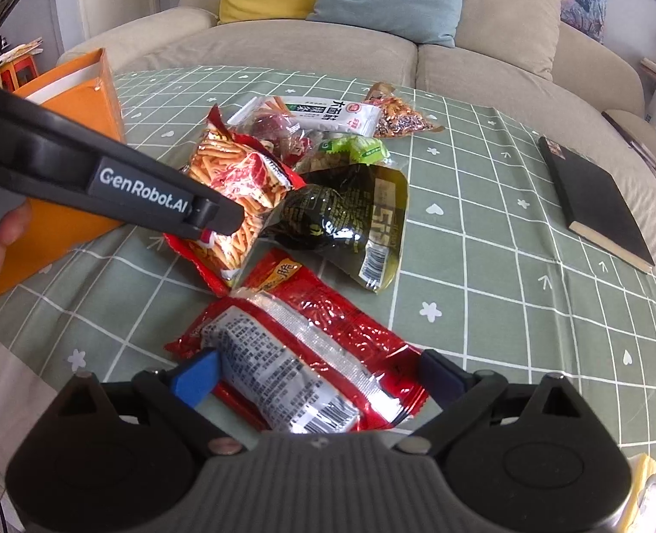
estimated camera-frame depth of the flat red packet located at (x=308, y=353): 13.8 centimetres.
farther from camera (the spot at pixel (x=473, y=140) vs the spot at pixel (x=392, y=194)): The spot at pixel (x=473, y=140).
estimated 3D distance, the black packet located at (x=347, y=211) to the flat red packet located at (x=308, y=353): 9.3 centimetres.
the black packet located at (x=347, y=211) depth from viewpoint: 19.4 centimetres.
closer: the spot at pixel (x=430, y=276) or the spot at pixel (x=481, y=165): The spot at pixel (x=430, y=276).
